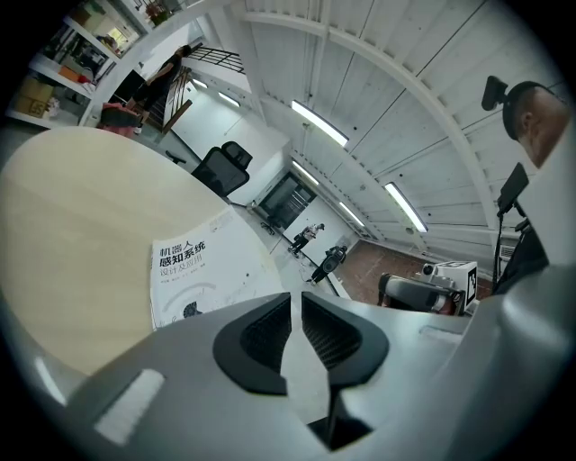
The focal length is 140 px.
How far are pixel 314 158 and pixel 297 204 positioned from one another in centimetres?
172.3

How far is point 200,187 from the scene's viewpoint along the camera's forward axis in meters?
0.69

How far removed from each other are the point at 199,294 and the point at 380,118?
2.51 meters

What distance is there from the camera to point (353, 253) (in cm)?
568.6

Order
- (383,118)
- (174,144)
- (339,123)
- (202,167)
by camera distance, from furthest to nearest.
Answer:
(174,144) > (339,123) > (383,118) > (202,167)

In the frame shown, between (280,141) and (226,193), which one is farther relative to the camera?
(280,141)

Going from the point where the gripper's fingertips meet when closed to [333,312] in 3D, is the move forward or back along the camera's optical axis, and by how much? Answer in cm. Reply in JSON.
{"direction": "back", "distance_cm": 3.8}

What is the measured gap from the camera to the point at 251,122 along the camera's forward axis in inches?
146.34

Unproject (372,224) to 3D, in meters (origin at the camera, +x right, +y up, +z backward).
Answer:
(3.021, 0.146, -4.623)

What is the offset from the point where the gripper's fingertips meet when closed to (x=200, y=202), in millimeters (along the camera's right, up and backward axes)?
(-416, 173, -432)

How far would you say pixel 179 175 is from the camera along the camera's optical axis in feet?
1.86

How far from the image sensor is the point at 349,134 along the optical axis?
2.13 metres

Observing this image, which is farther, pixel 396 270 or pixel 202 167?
pixel 396 270

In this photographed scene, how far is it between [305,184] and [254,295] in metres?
4.98

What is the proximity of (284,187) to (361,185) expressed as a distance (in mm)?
2663

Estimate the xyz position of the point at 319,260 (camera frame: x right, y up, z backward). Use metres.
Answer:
(1.134, -1.255, -5.162)

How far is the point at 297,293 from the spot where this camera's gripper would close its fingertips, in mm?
2630

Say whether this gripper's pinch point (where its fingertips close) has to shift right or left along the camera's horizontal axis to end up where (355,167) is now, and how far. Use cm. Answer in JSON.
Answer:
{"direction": "right", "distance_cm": 144.6}

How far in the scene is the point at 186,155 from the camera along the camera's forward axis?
3343 mm

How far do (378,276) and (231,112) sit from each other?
7260 millimetres

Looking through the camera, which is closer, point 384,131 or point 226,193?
point 226,193

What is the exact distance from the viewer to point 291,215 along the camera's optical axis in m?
5.02

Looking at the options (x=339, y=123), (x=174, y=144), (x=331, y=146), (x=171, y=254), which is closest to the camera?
(x=171, y=254)

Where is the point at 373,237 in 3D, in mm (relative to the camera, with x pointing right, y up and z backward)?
(3277, -344, -4882)

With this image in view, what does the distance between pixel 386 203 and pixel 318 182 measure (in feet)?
7.50

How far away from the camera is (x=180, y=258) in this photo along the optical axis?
0.23m

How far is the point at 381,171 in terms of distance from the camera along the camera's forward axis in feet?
7.52
